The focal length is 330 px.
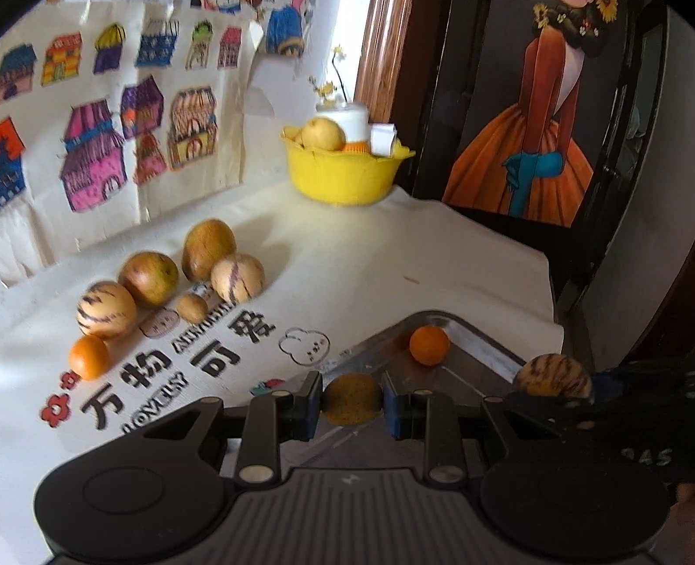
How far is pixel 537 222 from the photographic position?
0.963 metres

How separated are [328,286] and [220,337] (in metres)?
0.124

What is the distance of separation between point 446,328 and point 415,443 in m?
0.125

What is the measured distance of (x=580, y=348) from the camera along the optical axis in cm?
116.3

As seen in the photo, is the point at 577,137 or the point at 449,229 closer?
the point at 449,229

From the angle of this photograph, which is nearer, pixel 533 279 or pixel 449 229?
pixel 533 279

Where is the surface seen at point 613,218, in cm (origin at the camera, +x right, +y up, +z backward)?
(118.8, 30.8, -107.1)

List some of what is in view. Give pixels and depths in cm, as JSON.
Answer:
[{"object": "dark painted panel", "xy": [523, 128], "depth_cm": 75.5}, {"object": "small round brown fruit", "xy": [352, 398], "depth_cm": 13.2}, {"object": "yellow bowl", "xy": [343, 172], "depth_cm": 43.9}, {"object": "metal tray", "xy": [479, 343], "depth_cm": 27.8}, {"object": "small orange", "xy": [89, 357], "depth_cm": 17.9}]

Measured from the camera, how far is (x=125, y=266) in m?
0.240

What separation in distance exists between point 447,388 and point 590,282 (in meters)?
1.553

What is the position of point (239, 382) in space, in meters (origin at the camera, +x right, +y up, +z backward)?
(-0.080, -0.073, -0.222)

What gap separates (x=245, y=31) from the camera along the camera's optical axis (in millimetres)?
326

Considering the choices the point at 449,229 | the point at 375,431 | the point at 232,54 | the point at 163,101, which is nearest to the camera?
the point at 375,431

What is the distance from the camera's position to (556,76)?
0.657 m

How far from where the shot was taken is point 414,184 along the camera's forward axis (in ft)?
2.688

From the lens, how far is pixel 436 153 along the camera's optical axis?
2.537 feet

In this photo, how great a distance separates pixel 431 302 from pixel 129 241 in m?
0.357

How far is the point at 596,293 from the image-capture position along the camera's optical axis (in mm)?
1209
